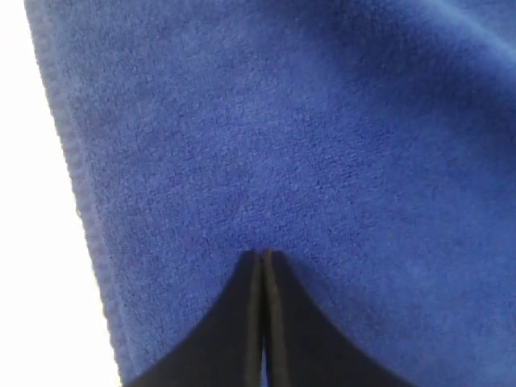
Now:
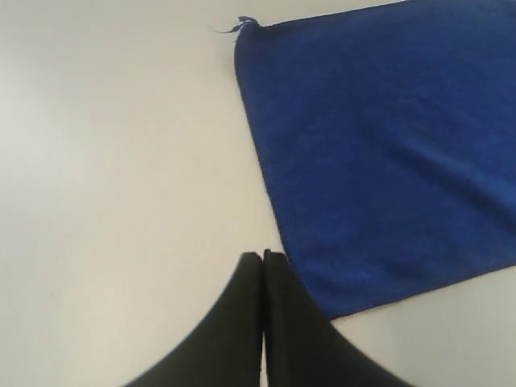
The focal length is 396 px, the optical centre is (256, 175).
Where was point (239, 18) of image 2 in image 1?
out of view
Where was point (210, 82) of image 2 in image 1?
out of view
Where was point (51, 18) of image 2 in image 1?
out of view
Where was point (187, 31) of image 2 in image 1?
out of view
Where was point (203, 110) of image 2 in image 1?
out of view
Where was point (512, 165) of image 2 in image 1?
out of view
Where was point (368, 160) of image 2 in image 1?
out of view
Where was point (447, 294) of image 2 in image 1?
out of view
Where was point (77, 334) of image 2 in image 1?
out of view
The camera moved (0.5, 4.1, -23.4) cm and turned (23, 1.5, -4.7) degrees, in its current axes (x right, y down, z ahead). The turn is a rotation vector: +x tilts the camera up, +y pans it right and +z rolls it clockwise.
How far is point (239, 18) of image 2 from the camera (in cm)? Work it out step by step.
In image 1: out of view, so can't triangulate
Depth ≈ 42.4 cm
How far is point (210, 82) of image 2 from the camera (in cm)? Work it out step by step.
In image 1: out of view, so can't triangulate
Depth ≈ 39.2 cm
